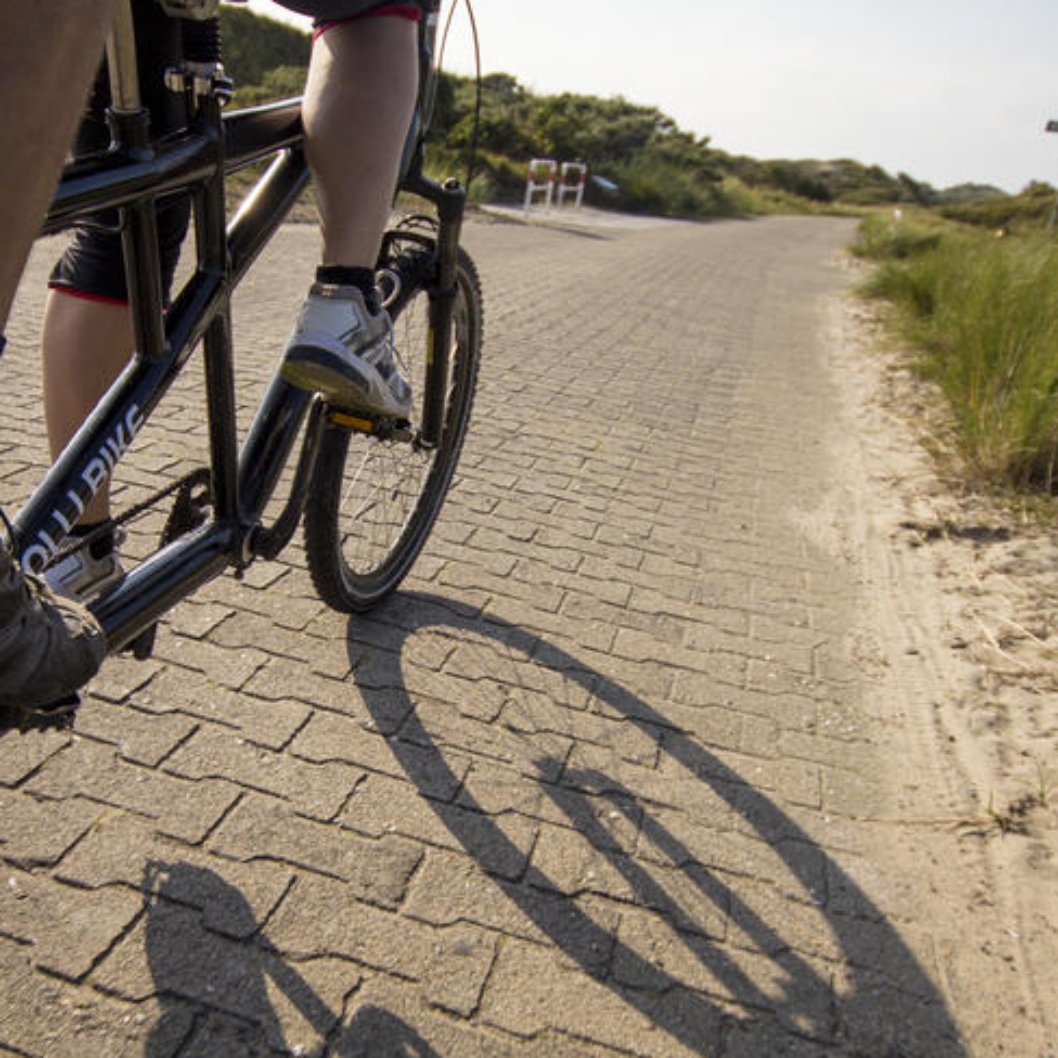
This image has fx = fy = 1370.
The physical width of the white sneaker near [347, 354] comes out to 0.11 metres.
